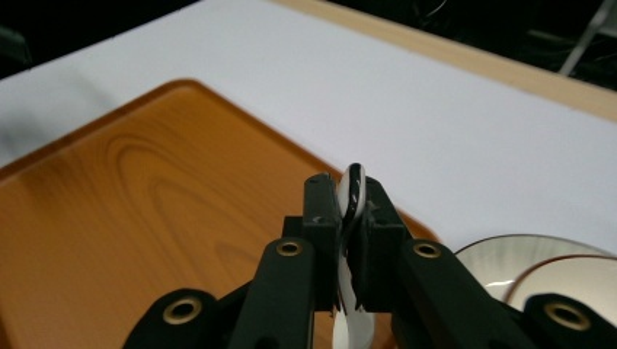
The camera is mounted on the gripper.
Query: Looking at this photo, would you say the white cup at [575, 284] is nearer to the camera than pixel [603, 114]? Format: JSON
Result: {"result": true}
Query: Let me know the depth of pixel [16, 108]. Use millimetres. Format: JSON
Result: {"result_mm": 408}
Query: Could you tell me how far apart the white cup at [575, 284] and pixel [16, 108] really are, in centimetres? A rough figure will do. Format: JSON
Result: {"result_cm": 59}
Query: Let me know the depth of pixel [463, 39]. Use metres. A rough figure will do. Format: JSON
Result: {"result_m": 1.56}
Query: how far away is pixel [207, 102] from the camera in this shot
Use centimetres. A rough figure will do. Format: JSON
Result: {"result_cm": 38}
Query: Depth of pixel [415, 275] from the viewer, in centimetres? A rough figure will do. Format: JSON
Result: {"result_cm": 6}
